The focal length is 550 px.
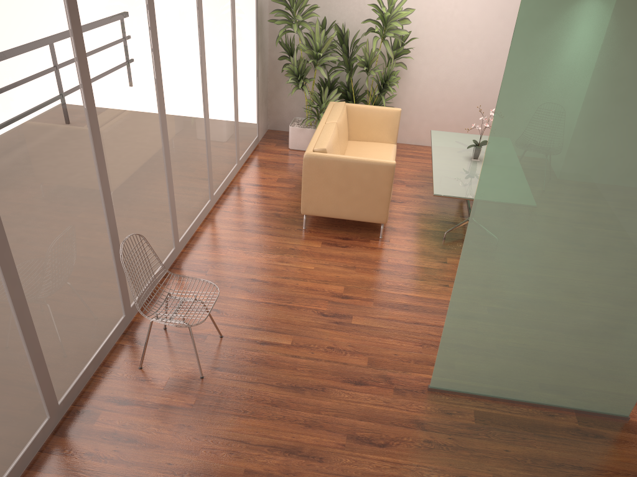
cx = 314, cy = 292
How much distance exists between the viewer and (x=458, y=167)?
568 centimetres

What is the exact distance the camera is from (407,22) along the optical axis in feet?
21.1

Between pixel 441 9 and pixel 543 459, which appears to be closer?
pixel 543 459

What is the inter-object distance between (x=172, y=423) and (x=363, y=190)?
2888 mm

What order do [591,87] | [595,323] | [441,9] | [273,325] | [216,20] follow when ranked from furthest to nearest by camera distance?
[441,9]
[216,20]
[273,325]
[595,323]
[591,87]

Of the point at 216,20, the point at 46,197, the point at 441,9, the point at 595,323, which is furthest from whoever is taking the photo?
the point at 441,9

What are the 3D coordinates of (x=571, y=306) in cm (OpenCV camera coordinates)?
(152, 9, 324)

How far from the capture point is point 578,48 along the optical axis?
2.48 metres

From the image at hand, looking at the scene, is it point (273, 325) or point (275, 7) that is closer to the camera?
point (273, 325)

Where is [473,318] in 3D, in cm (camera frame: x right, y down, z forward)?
(98, 17, 340)

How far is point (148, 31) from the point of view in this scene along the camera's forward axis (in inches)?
152

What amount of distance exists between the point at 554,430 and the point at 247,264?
284cm

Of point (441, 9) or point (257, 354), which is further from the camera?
point (441, 9)

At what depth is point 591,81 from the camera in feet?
8.37

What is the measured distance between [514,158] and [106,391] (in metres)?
2.86

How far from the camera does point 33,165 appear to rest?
9.24ft

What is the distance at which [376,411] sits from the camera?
3600 mm

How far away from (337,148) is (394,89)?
5.84ft

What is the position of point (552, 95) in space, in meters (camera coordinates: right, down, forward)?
(1.13, -0.94, 2.61)

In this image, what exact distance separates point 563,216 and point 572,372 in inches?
44.4

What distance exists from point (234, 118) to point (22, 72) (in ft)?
12.3

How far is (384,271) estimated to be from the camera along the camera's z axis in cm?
500

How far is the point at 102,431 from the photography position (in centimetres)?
335
